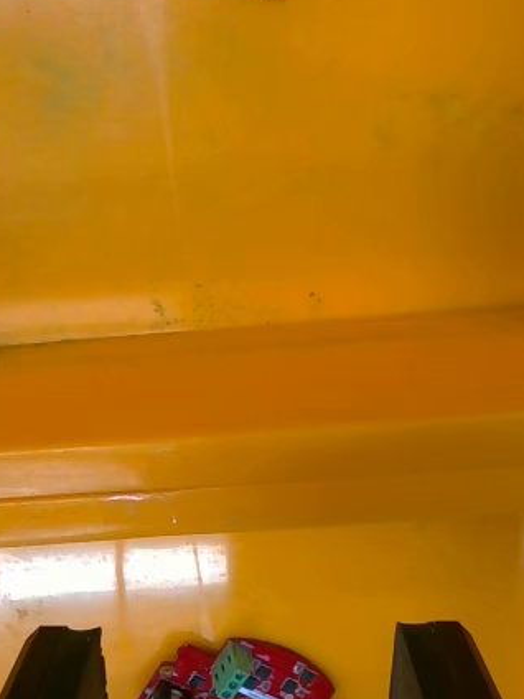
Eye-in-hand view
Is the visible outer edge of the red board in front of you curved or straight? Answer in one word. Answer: Curved
Check whether the distance from the camera to the spot at pixel (424, 417) exceeds 5 in. Answer: Yes.
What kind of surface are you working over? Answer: A shiny yellow-orange surface
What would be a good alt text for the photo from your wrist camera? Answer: A red circuit board with a green connector lies partly in view on a glossy yellow-orange surface, between two dark gripper fingers.
Work out how far the point at (274, 449) is from the camera's viewpoint. Answer: Roughly 6.5 in.
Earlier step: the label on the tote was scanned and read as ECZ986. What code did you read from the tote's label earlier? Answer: ECZ986
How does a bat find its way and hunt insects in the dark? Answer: Many bats use echolocation, making high-pitched calls and listening for the echoes.
